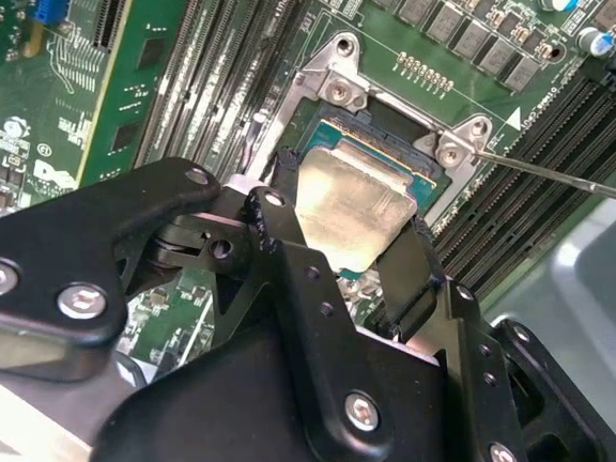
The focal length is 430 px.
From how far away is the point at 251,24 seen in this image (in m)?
0.135

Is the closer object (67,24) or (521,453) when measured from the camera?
(521,453)

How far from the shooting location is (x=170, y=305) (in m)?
0.207

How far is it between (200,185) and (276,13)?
0.218 feet

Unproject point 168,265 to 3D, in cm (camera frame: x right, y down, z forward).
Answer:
(-3.2, 0.8, 10.0)

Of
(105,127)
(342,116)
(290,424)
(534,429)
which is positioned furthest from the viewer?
(342,116)

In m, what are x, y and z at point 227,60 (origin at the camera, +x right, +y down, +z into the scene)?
(-0.027, -0.057, 0.141)

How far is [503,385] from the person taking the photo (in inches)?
3.32

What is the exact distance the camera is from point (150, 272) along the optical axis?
96mm

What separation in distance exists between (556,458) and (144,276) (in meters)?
0.096

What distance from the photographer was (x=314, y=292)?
0.266 ft

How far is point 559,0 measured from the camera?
0.120 m

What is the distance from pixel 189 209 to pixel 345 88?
0.071m

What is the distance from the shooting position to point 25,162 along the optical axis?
0.167 meters

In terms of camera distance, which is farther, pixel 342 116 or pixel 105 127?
pixel 342 116

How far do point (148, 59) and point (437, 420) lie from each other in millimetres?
122

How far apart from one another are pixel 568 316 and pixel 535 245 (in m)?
0.031

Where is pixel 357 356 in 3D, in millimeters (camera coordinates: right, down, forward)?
(8, 21, 71)

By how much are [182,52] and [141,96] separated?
0.065 feet

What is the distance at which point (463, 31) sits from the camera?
12.9cm

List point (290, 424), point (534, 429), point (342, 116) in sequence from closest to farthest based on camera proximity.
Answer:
point (290, 424)
point (534, 429)
point (342, 116)

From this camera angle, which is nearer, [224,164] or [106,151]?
[106,151]

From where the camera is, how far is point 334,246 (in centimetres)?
15.4
